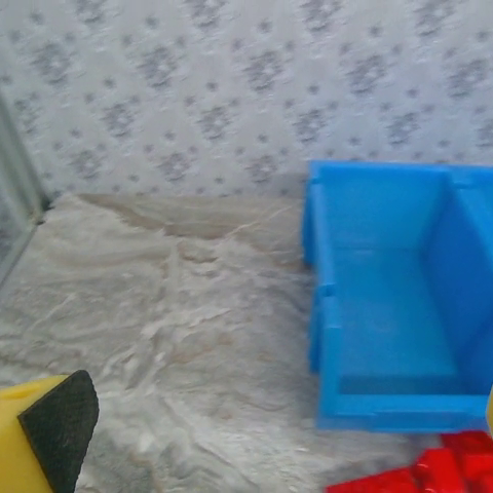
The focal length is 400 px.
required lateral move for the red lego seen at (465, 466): right
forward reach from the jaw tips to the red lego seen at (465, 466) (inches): 4.9
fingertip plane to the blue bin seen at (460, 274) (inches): 10.3
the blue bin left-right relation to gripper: right
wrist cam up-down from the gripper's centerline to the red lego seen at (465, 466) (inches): down by 7.7
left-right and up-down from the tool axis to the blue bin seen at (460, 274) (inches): right by 6.4; down by 4.5
